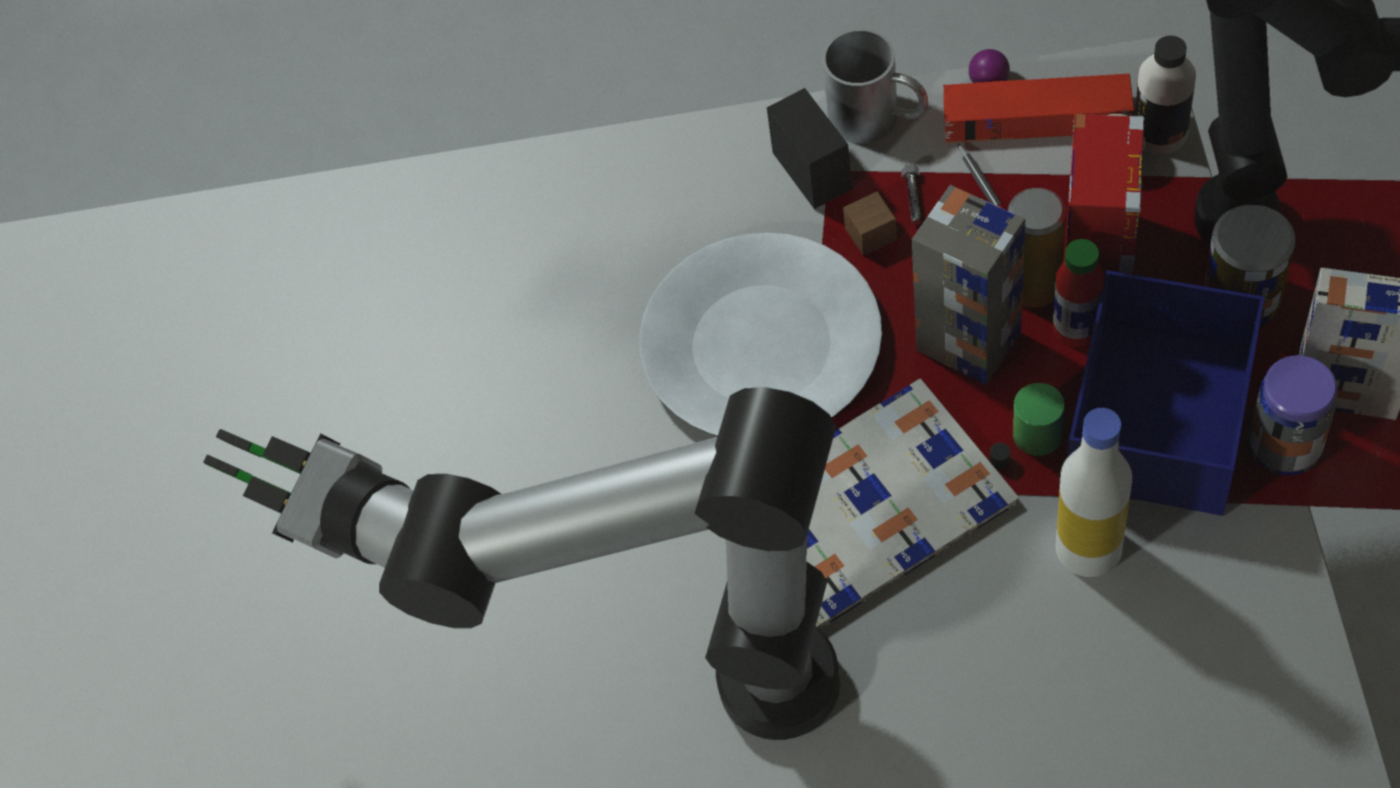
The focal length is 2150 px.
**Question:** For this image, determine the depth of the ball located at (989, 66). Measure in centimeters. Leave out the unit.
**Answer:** 219

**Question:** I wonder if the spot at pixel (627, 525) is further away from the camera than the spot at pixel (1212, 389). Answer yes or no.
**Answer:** No

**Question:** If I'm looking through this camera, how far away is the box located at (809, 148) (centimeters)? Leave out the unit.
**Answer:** 212

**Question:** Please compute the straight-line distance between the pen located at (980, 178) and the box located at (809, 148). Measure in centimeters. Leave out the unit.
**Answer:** 18

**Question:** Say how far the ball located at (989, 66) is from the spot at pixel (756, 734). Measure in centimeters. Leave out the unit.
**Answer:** 74

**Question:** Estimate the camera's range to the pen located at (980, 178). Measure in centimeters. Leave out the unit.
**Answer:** 216

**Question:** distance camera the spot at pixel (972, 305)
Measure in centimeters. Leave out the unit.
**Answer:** 194

